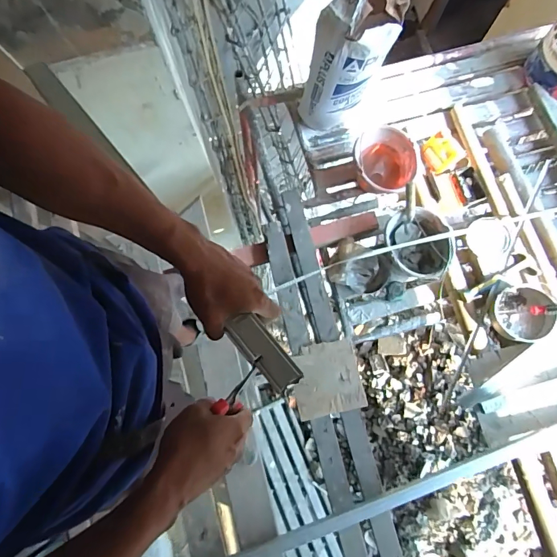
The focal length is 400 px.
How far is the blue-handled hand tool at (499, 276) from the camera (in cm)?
139.5
